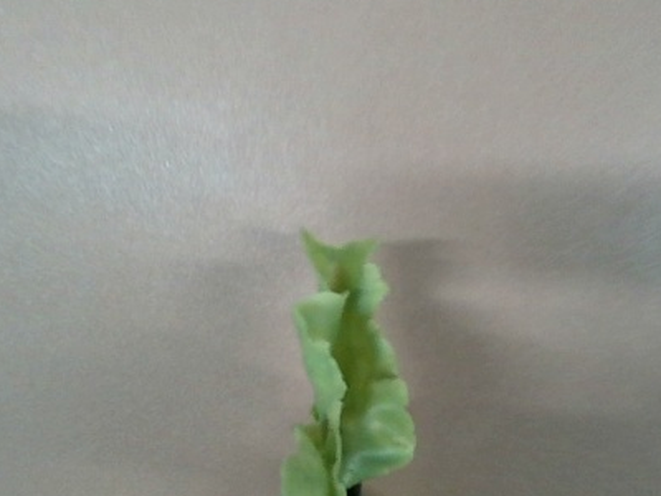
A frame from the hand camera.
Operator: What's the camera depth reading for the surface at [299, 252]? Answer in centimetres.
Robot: 20.2 centimeters.
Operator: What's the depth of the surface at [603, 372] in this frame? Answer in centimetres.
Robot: 19.4 centimeters.
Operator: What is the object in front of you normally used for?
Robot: It looks like lettuce, which is normally eaten, often in salads or sandwiches.
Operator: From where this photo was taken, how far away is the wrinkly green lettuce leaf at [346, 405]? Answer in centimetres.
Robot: 13.2 centimeters.
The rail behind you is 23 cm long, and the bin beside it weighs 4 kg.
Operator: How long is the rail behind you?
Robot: 23 cm
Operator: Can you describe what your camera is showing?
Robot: A wrinkly green leaf that looks like lettuce stands up from the bottom of the view against a plain greyish-beige surface.
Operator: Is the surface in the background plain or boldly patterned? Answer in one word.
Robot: Plain
